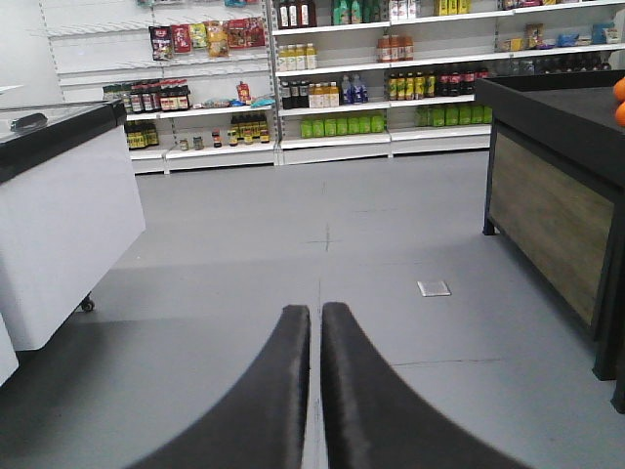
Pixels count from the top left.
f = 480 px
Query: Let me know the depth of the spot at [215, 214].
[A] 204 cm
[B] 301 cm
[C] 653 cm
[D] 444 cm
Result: B
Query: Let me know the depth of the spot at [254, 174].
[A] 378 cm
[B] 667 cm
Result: A
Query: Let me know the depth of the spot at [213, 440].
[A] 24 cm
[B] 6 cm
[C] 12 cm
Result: B
